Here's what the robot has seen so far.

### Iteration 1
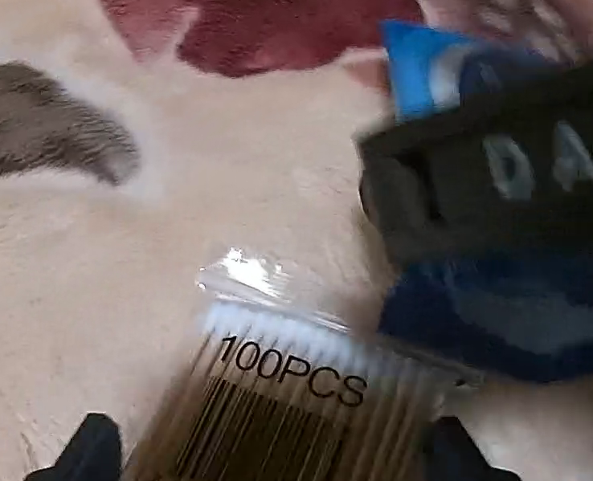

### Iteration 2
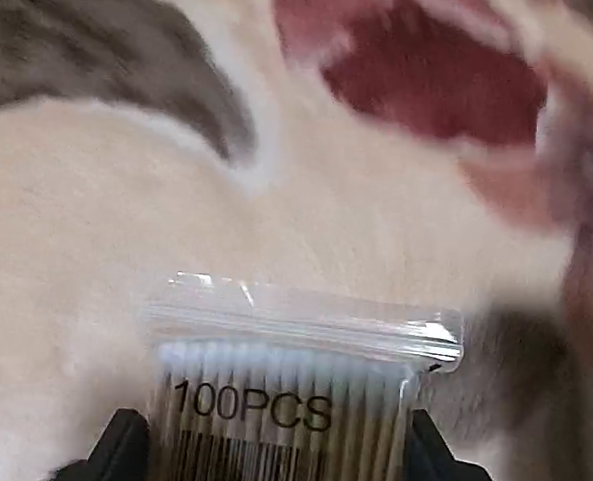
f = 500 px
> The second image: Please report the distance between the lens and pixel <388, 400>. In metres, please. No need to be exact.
The depth is 0.11m.
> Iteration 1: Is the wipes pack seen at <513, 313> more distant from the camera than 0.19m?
No
